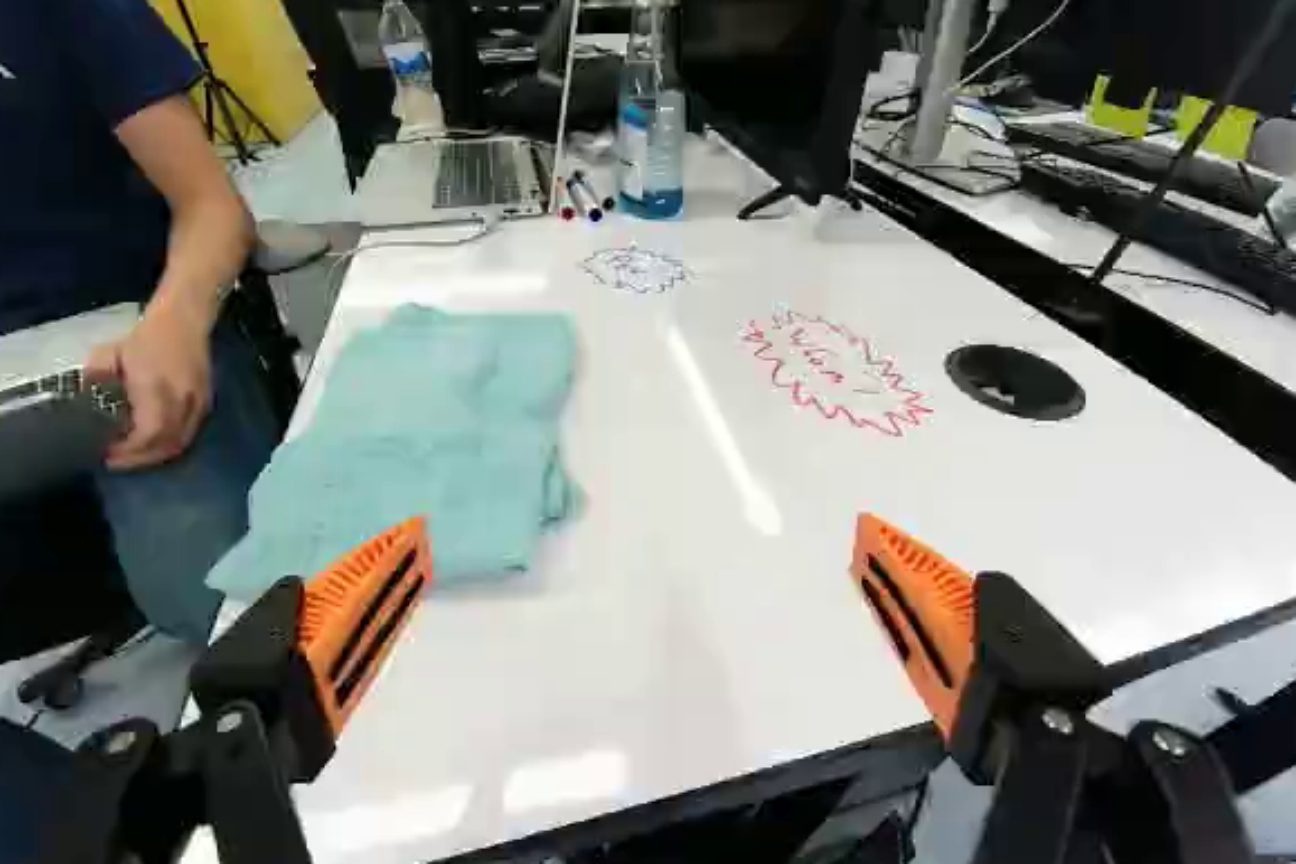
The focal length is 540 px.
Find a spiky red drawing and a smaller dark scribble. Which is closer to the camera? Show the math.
Spiky red drawing: at (836, 370), depth ≈ 39.6 cm
Smaller dark scribble: at (639, 267), depth ≈ 52.8 cm
Comparison: 39.6 < 52.8
Closer: spiky red drawing
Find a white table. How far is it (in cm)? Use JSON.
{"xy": [656, 683], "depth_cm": 22.3}
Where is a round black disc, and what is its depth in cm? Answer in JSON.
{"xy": [1017, 379], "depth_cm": 38.4}
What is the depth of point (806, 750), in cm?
20.4
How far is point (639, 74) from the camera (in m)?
0.554
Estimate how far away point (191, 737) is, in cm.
10.2
